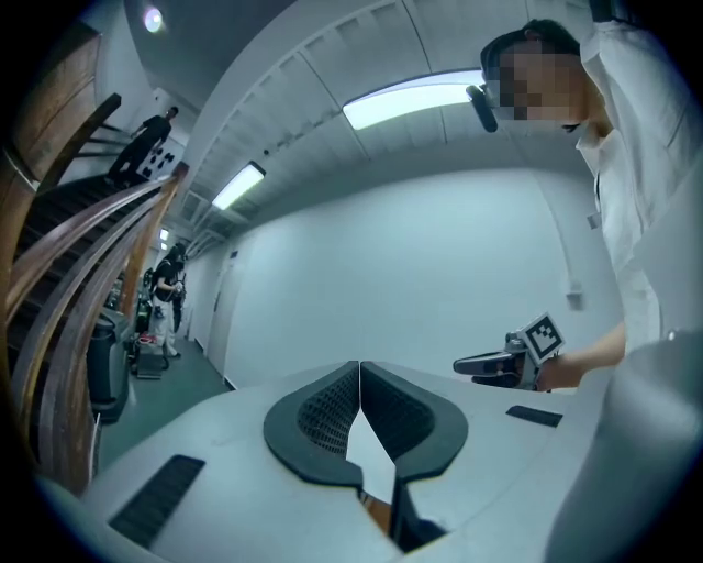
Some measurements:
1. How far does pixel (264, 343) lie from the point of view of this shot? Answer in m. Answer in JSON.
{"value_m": 1.346}
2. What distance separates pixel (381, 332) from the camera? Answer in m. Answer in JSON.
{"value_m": 0.911}
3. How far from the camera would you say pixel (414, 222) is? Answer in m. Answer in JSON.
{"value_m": 1.012}
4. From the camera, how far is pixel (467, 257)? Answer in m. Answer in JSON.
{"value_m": 0.805}
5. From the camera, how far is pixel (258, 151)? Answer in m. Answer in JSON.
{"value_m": 1.327}
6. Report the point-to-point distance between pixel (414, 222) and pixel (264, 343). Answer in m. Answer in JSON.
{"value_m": 1.577}
